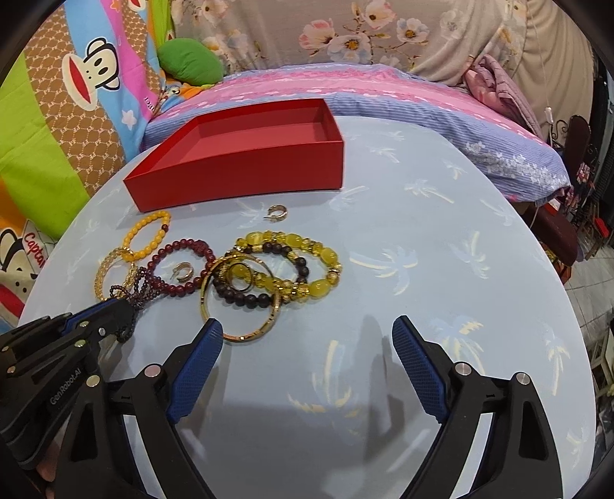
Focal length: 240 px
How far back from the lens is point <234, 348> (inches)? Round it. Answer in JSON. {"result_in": 5}
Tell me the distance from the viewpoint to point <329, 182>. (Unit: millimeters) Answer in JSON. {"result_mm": 212}
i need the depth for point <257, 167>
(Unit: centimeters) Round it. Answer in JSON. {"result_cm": 19}
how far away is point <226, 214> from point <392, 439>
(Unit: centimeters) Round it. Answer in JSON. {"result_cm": 22}
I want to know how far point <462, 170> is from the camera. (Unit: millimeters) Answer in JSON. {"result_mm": 257}
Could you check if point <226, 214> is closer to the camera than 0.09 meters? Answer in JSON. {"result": false}
